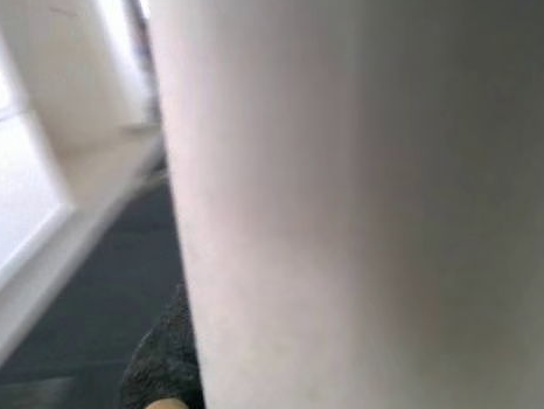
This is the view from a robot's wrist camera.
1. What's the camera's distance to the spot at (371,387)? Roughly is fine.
54 millimeters
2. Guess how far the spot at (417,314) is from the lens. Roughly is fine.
48 millimeters
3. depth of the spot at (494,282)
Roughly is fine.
45 millimeters
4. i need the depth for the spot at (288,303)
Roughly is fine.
51 millimeters
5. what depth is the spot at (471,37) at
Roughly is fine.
37 millimeters
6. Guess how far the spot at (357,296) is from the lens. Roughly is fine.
49 millimeters
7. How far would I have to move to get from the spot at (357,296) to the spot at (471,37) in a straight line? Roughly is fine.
27 millimeters
